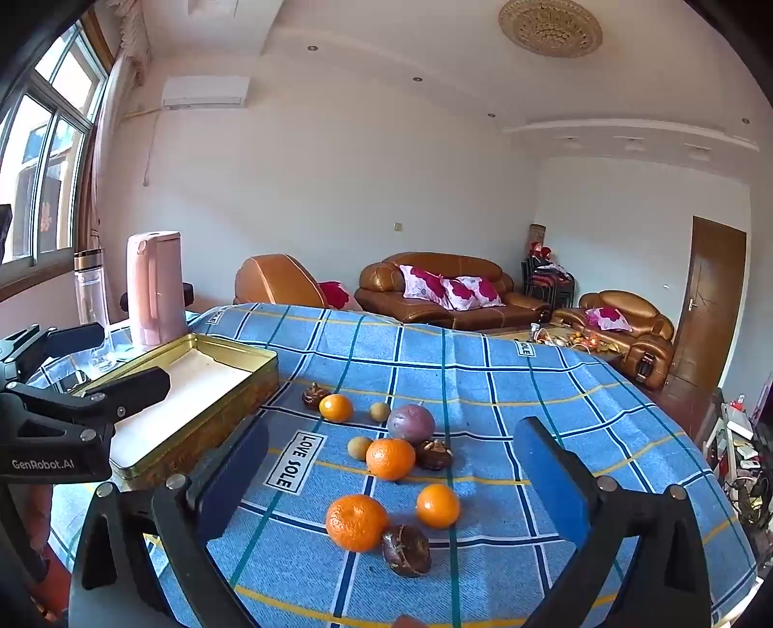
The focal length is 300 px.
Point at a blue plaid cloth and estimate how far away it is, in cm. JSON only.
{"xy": [503, 554], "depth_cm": 17.9}
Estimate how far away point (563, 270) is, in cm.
357.4
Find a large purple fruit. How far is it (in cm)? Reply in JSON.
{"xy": [411, 423], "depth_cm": 30.1}
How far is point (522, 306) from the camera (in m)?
3.20
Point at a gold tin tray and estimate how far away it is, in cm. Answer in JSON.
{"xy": [205, 430], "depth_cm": 25.0}
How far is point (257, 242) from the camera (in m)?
2.35
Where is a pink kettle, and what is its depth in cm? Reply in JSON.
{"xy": [154, 266], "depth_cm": 40.9}
